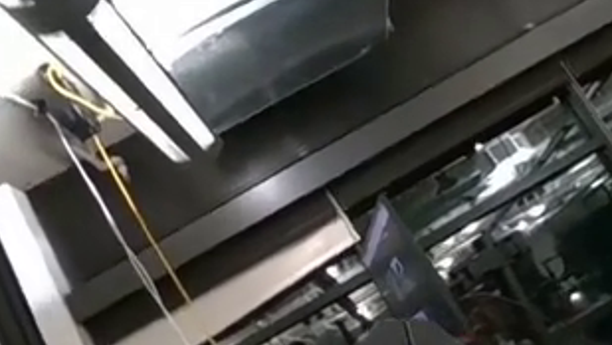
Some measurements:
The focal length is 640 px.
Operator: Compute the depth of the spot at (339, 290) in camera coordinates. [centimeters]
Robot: 389.3
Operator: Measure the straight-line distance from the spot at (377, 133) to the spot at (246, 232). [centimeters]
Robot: 95.9
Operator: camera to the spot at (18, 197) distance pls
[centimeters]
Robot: 389.9
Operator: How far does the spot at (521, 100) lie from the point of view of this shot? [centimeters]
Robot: 373.6
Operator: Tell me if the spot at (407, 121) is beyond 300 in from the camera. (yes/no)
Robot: No
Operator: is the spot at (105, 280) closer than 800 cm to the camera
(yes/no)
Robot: Yes
